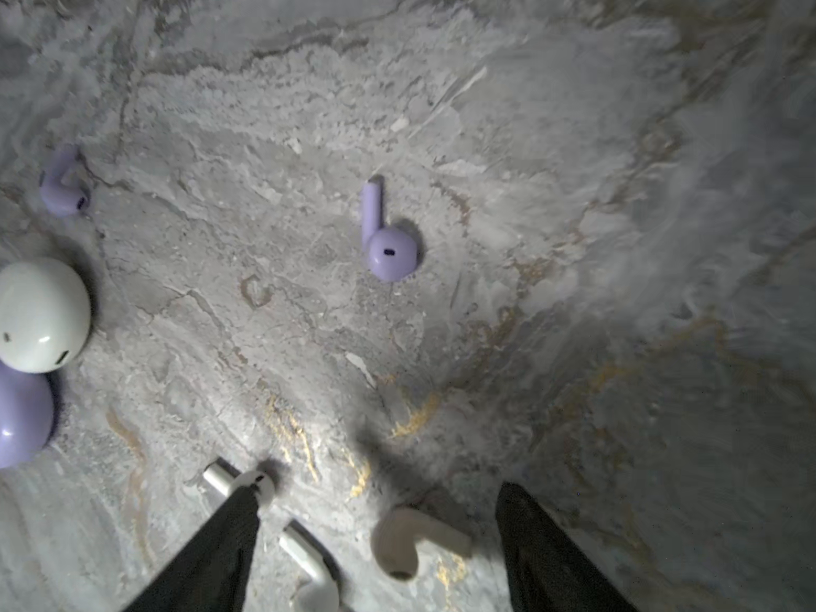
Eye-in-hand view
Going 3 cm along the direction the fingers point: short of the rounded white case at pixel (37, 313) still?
Yes
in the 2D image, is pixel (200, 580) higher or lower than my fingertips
In the 2D image, pixel (200, 580) appears lower than the fingertips.
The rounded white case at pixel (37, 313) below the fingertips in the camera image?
No.
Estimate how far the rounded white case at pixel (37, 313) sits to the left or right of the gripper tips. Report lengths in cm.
Best guess: 14.5 cm to the left.
